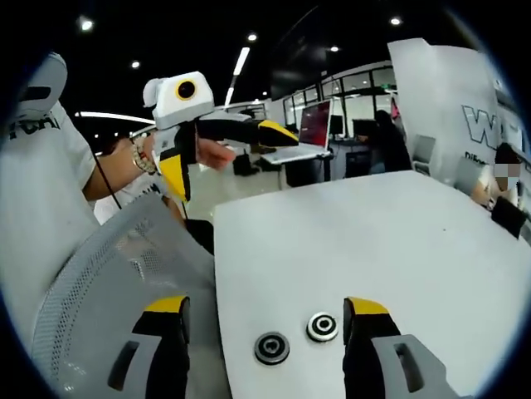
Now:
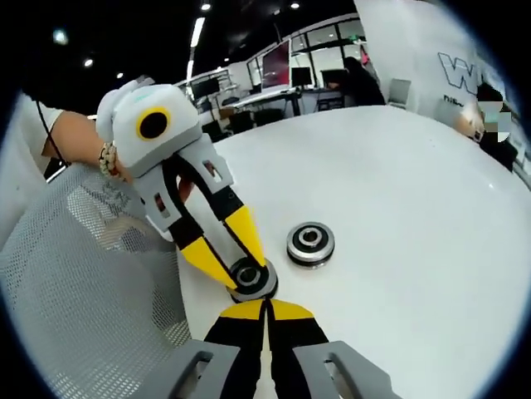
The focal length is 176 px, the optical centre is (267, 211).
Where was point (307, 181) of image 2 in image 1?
[329, 269]
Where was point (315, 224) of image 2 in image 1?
[328, 314]
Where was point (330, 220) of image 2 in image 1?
[340, 309]
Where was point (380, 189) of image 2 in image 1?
[384, 285]
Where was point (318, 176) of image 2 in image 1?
[338, 265]
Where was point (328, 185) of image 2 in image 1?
[344, 276]
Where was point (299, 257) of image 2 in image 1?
[313, 336]
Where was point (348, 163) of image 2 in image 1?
[364, 253]
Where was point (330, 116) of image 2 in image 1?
[357, 187]
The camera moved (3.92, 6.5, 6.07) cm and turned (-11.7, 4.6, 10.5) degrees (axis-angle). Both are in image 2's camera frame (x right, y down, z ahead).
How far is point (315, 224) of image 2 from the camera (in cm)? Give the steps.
Match in image 1: (328, 314)
Lens distortion: too large to triangulate
Depth ≈ 15.7 cm
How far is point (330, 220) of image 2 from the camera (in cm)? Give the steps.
Match in image 1: (340, 309)
Lens distortion: too large to triangulate
Depth ≈ 18.0 cm
